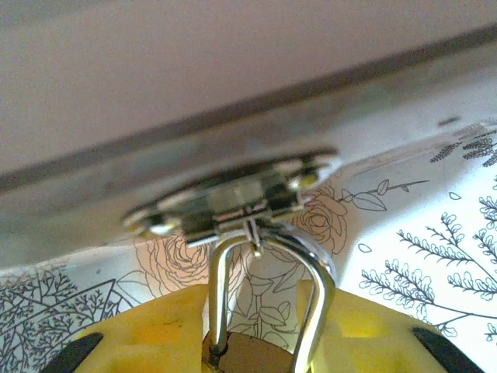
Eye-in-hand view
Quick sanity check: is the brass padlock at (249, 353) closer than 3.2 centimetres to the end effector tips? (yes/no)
Yes
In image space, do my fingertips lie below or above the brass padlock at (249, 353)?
Above
